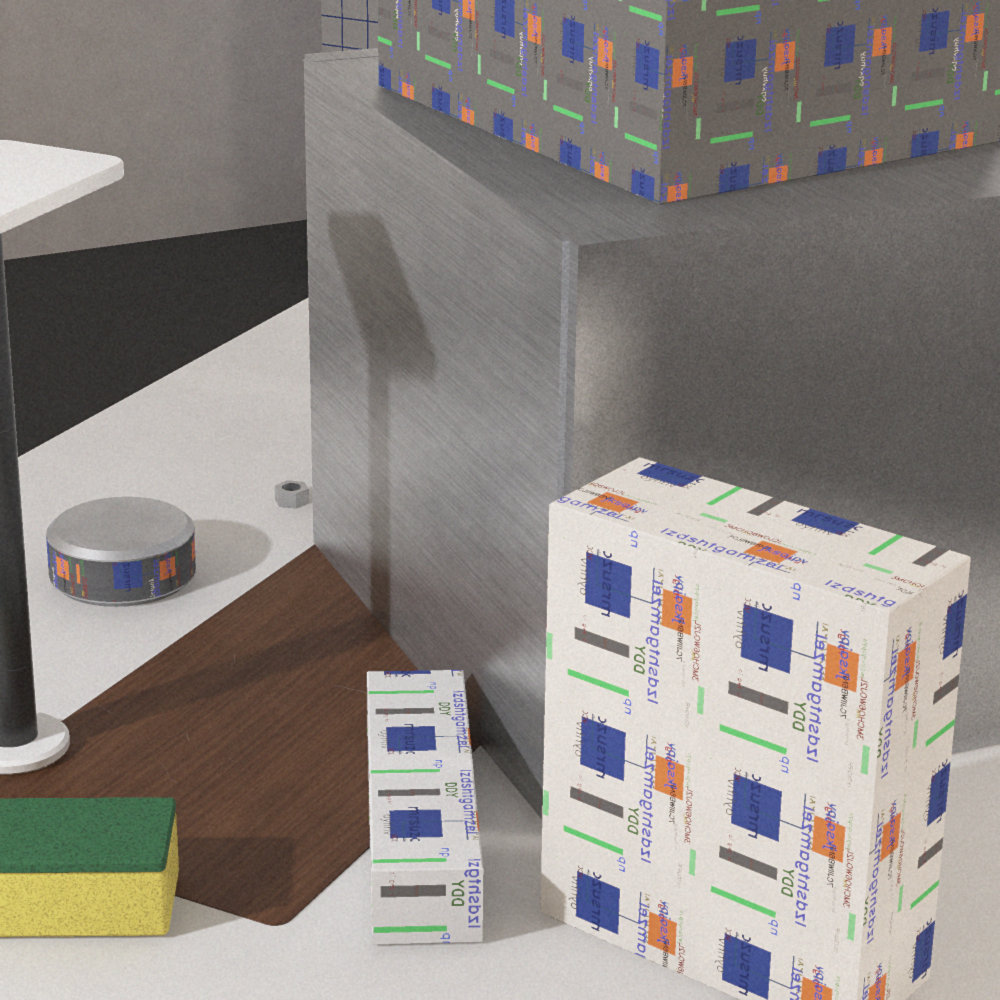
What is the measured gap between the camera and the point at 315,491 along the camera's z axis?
1.466 m

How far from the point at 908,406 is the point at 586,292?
186 millimetres

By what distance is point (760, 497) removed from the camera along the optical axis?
104.6cm

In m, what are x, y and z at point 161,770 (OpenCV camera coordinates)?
(-0.170, 0.136, 1.233)

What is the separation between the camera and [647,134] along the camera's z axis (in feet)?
3.657

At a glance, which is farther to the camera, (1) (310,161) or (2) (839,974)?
(1) (310,161)

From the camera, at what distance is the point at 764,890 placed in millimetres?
1031

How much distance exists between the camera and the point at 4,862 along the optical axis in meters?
1.079

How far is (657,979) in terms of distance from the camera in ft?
3.523

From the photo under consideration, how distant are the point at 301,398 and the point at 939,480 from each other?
2.063 feet

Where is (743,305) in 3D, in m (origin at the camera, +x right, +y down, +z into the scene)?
(0.109, -0.087, 1.106)

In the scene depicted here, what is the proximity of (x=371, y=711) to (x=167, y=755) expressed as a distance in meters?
0.114

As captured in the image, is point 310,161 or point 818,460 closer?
point 818,460

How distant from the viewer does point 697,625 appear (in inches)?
39.71

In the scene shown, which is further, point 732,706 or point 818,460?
point 818,460

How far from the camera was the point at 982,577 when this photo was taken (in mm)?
1221

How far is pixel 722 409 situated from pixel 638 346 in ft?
0.187
